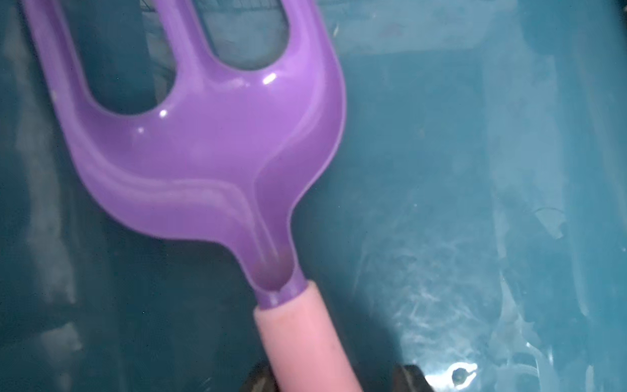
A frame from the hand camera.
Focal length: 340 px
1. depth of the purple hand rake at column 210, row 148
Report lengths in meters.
About 0.083 m from the camera.
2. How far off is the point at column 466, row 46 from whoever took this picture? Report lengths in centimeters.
9.8 cm or so.
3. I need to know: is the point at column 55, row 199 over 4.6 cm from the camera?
yes
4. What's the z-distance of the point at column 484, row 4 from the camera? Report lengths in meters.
Looks like 0.098 m.
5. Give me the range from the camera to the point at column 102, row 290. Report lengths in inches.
3.5 in, roughly.
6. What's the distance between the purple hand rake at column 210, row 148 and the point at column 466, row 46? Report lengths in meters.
About 0.078 m, straight-line.
